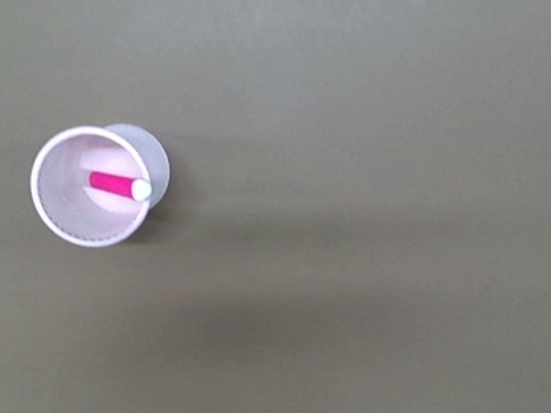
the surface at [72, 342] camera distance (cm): 58
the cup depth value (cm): 47
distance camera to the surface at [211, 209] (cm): 55
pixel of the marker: [117, 185]
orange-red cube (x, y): Orange-red cube not found.
